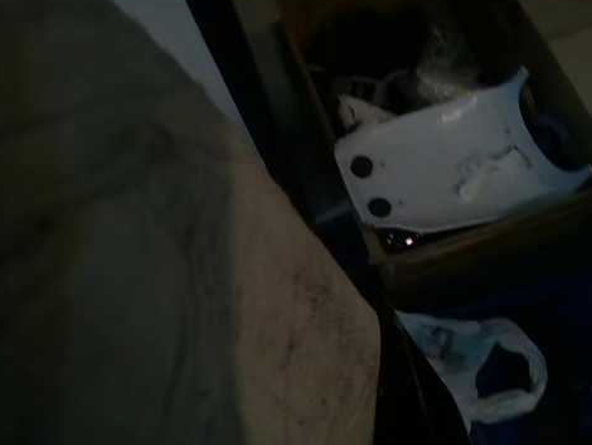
The 3D distance between the point at (357, 416) and the point at (314, 102) comes to 65.9 centimeters.
The 3D distance between the point at (413, 243) and the point at (277, 338) comes to 57.2 centimeters.
The 3D distance between the point at (465, 333) and the point at (151, 347) comes to 68.5 centimeters.
The distance from the camera to the point at (465, 333) comes out to 68.7 centimeters.
From the viewpoint of this photo, the point at (413, 243) is 62.0 centimeters away.
In this image, the depth of the point at (151, 347) is roughly 6.0 centimeters.
The nearer to the camera, of the point at (357, 416) and the point at (314, 102), is the point at (357, 416).
Seen from the camera, the point at (277, 338) lies at a depth of 6.5 centimeters.
